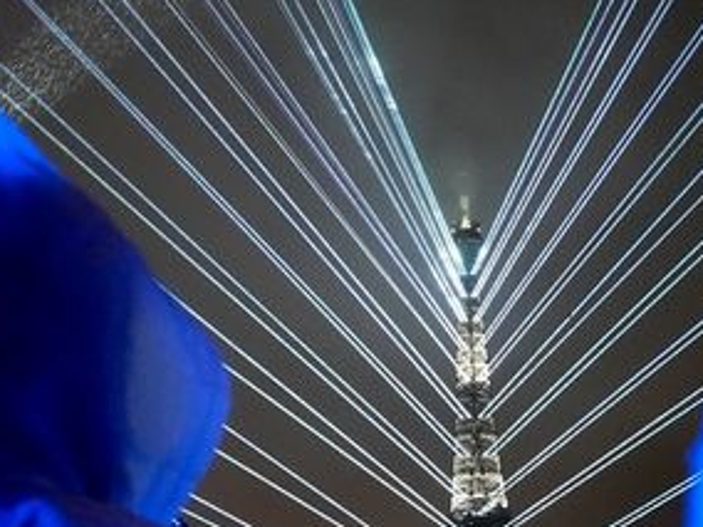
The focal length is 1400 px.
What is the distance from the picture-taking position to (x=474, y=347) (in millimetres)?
78958

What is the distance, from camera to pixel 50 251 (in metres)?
2.50

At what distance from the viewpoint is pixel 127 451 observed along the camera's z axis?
2.67m

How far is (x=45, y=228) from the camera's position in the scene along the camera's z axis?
8.24 feet

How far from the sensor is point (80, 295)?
8.32 feet

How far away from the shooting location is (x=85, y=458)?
2.58 m

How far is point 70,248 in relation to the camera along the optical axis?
2533 millimetres
